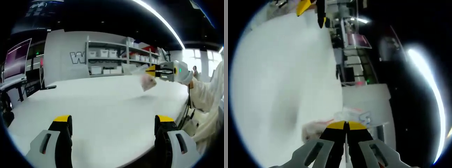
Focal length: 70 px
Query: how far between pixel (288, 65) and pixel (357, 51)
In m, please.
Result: 5.741 metres or so.
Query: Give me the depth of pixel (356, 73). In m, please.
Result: Somewhere near 4.283 metres.
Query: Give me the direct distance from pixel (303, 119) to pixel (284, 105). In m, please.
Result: 0.076 metres or so.
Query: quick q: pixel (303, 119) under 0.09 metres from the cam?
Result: No
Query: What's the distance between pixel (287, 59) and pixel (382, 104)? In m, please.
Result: Around 3.227 metres.
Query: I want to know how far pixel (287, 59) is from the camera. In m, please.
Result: It's roughly 0.121 metres from the lens.
